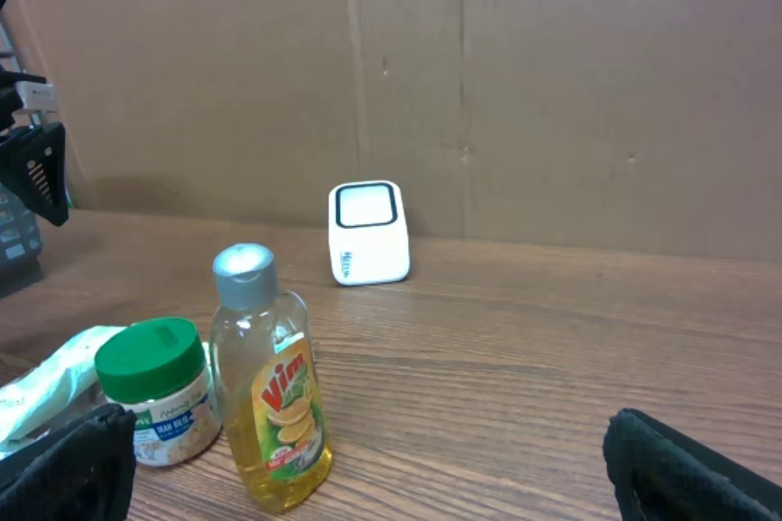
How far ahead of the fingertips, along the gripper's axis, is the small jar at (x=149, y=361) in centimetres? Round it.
Approximately 17 centimetres.
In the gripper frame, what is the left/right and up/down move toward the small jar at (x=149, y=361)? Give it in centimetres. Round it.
15 centimetres left, 11 centimetres down.
